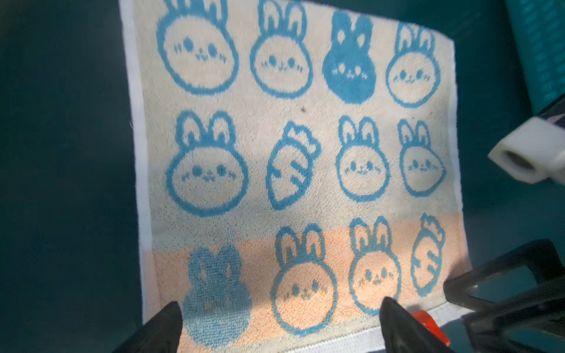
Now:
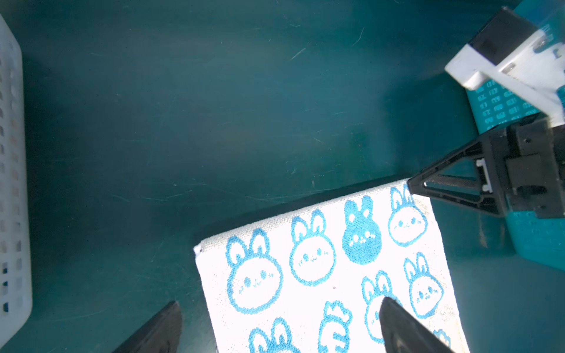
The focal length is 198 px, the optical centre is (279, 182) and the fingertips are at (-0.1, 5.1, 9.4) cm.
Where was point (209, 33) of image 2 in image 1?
out of view
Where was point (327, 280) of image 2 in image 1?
[295, 99]
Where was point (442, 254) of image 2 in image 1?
[449, 129]
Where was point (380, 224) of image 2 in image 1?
[377, 65]
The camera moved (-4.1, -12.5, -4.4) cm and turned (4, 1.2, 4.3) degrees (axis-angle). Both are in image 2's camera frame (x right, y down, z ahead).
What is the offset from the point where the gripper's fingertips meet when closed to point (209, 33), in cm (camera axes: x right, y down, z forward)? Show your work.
In image 1: out of view, so can't triangulate
Depth by eye ~ 19.1 cm
Right of the camera ~ -6.8 cm
Down from the camera ~ -13.5 cm
Offset = (right, down, depth) - fingertips = (-6.8, -13.5, 19.1) - (-0.1, 5.1, 9.4) = (-6.7, -18.6, 9.7) cm
Between the fingers? no
